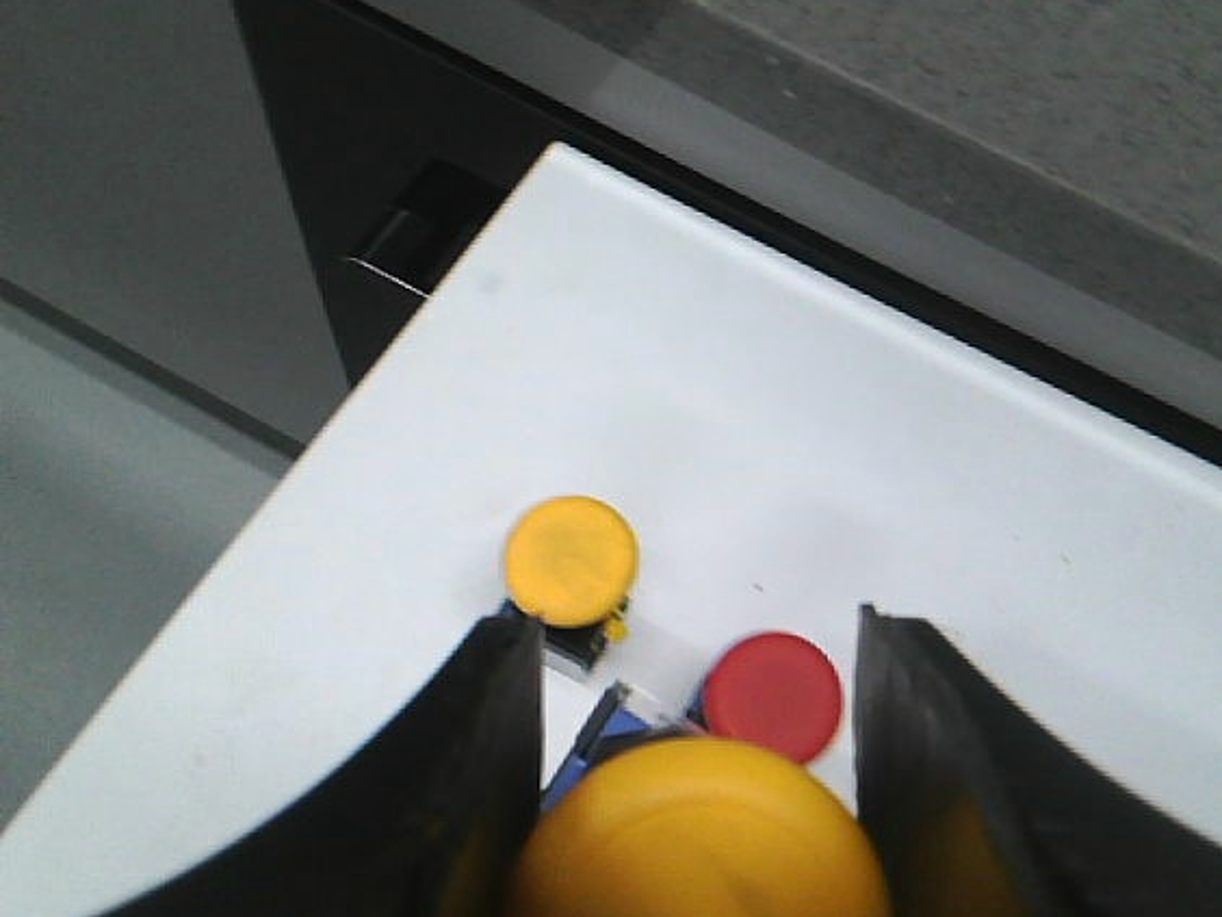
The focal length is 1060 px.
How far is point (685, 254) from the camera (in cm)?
43.1
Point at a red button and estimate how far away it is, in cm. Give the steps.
Location: (772, 692)
Edge pixels: (713, 670), (838, 712)
Size in pixels = √((838 - 713)² + (712 - 670)²) = 132 px
Actual size ≈ 3.5 cm
Depth = focal length × actual size / size in pixels = 1060 × 3.5 / 132 = 28.1 cm
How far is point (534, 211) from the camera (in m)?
0.429
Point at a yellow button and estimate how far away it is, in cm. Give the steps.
Location: (570, 551)
Edge pixels: (505, 562), (635, 562)
Size in pixels = 635 - 505 = 130 px
Actual size ≈ 3.5 cm
Depth = focal length × actual size / size in pixels = 1060 × 3.5 / 130 = 28.5 cm
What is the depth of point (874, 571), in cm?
38.2
